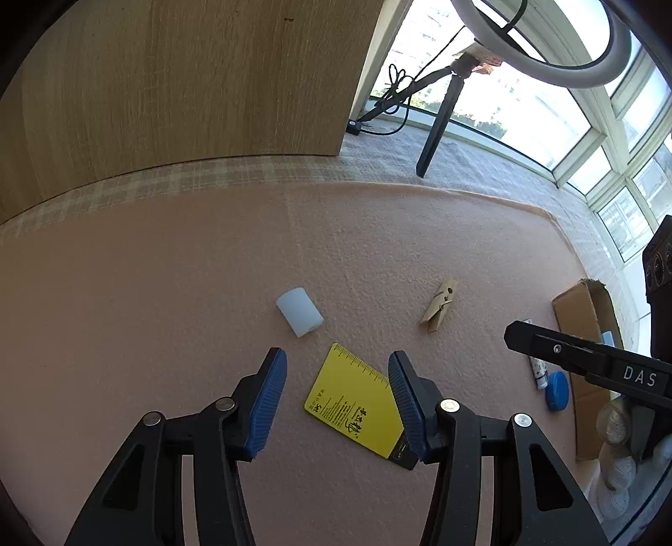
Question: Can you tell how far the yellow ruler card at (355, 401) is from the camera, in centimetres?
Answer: 15.6

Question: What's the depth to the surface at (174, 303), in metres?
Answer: 0.152

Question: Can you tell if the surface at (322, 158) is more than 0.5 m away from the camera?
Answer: No.

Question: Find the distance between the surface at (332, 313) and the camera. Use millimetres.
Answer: 182

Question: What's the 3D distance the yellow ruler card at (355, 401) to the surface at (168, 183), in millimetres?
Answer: 249

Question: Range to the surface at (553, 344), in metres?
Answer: 0.104

